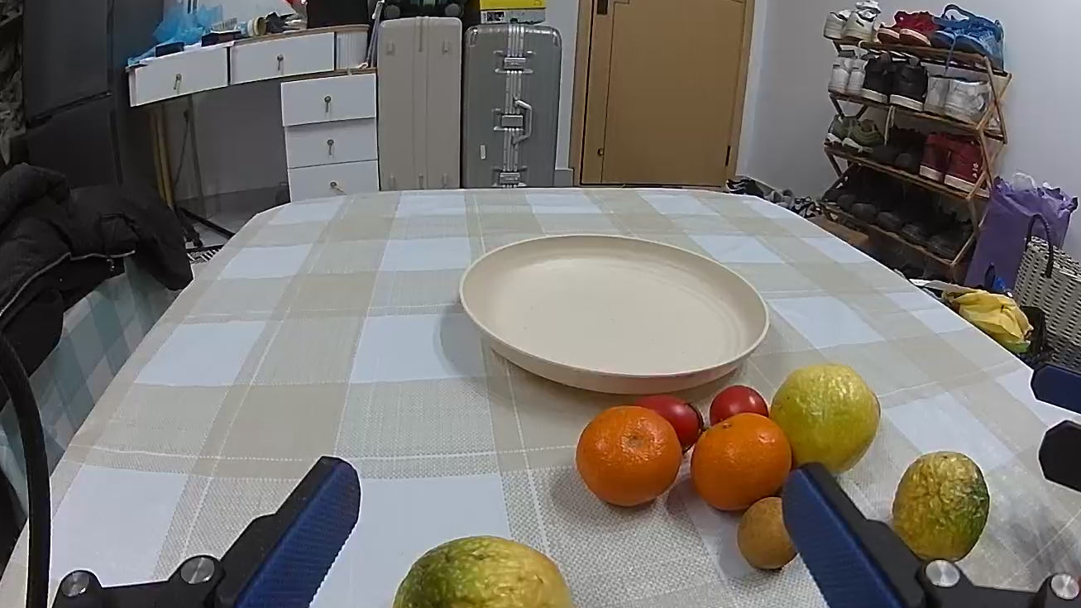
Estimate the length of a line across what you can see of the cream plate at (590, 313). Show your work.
Real span: about 22.8 cm
Edges: (463, 304), (767, 323)
Span in the image = sqrt((767 - 463)^2 + (323 - 304)^2) = 305 px
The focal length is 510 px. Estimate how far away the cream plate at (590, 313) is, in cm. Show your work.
Depth = focal length * real span / span in the image = 510 * 22.8 / 305 = 38.1 cm
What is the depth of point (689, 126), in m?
2.943
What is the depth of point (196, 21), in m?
1.648
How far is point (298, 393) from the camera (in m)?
0.293
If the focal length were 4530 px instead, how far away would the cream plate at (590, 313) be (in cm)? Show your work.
Depth = focal length * real span / span in the image = 4530 * 22.8 / 305 = 338.6 cm
